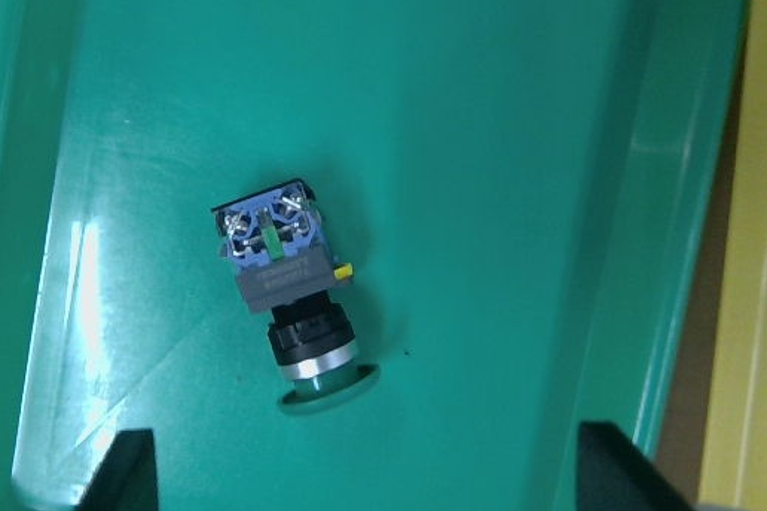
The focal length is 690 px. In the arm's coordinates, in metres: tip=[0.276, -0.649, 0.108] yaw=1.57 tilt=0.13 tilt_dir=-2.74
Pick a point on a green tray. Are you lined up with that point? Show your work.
Green tray: at (474, 34)
Spot straight below the gripper: (358, 361)
Gap right in the image ≈ 0.046 m
Gap up in the image ≈ 0.115 m
Image right, in the arm's axes = (cos(yaw), sin(yaw)) = (cos(1.57), sin(1.57)) = (0.001, 1.000)
Image up, in the arm's axes = (-sin(yaw), cos(yaw)) = (-1.000, 0.001)
Move = gap right × image right + gap up × image up = 0.046 × (0.001, 1.000) + 0.115 × (-1.000, 0.001) = (-0.115, 0.046) m
New position = tip + move = (0.276, -0.649) + (-0.115, 0.046) = (0.161, -0.603) m
Distance to move = √((-0.115)² + 0.046²) = 0.124 m
Lined up (within 0.02 m)? 0.124 ≥ 0.02, so no
